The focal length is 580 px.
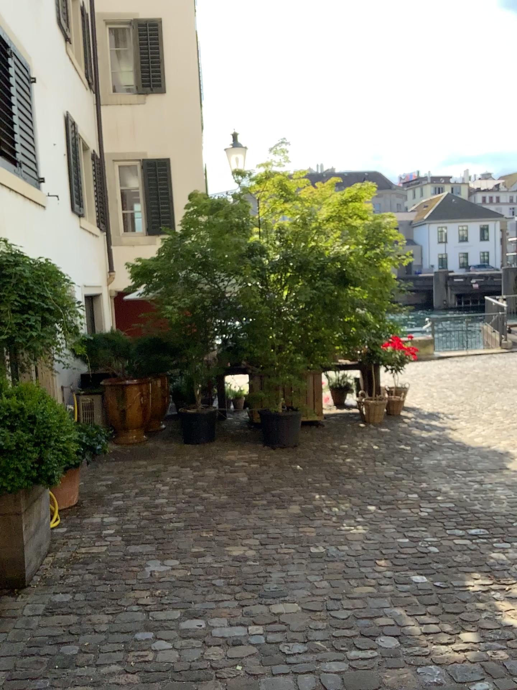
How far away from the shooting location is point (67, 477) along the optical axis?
442cm

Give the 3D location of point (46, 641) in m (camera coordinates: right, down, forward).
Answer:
(-0.97, 1.35, 2.62)

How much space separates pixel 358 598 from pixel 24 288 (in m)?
3.07

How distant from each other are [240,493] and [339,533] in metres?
1.14

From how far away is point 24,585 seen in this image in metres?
3.17

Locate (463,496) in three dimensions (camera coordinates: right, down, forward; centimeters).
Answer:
(158, 119, 448)

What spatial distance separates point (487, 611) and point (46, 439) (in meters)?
2.48

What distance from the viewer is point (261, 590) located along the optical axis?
307cm

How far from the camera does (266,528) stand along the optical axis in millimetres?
3971

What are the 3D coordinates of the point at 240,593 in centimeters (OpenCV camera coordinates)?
(-10, 132, 305)

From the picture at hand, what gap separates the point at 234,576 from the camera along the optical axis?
10.6 ft

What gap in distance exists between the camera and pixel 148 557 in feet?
11.5

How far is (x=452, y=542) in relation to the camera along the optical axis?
3.65m

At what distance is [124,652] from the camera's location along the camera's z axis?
8.29 feet

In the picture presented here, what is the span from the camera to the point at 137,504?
179 inches

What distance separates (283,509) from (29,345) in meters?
2.19
